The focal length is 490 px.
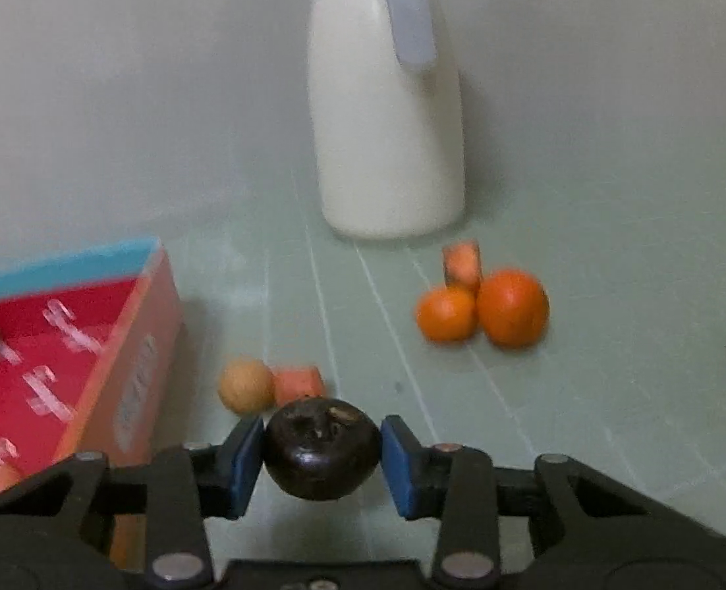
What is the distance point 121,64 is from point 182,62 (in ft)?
0.230

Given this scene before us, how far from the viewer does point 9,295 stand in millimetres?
286

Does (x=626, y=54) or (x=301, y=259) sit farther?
(x=626, y=54)

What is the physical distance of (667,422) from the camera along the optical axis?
191 mm

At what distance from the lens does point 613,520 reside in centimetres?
6.8

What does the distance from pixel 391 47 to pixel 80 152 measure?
0.370 m

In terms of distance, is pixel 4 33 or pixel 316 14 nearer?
pixel 316 14

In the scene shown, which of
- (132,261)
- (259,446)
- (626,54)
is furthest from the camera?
(626,54)

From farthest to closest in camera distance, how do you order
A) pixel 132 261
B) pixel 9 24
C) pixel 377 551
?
pixel 9 24, pixel 132 261, pixel 377 551

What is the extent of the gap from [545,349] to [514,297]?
0.036 meters

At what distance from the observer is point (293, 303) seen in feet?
1.069

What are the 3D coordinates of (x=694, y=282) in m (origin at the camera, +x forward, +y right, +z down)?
(0.304, 0.247, -0.011)

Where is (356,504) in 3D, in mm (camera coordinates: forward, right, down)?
(175, -2, 79)

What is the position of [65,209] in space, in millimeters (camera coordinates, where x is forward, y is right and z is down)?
(498, -348, -105)

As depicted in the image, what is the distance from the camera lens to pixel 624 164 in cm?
56.8

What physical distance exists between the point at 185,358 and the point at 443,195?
246mm

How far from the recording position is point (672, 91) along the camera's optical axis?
532 mm

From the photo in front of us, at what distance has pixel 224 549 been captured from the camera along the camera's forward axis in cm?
15.7

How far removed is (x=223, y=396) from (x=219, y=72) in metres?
0.384

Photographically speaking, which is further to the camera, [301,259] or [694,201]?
[694,201]

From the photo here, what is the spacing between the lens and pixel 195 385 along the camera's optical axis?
0.251 meters

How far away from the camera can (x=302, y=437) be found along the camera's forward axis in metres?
0.133

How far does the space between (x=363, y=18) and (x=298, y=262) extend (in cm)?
19.8
